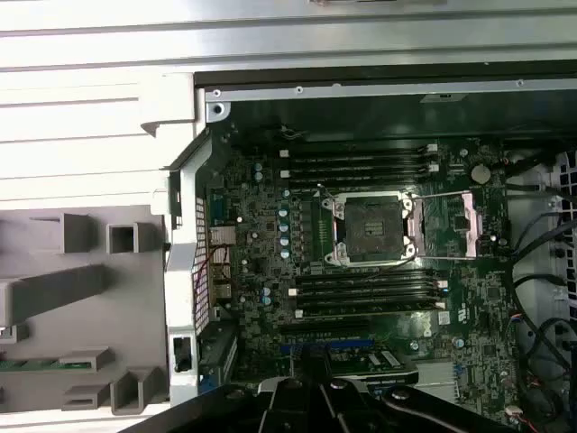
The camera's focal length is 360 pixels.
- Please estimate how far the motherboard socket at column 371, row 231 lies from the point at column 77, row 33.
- 0.380m
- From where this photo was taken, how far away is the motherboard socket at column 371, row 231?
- 0.364m
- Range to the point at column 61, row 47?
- 0.382m
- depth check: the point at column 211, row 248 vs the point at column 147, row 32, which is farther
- The point at column 147, row 32
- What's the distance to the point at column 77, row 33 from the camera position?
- 0.383m
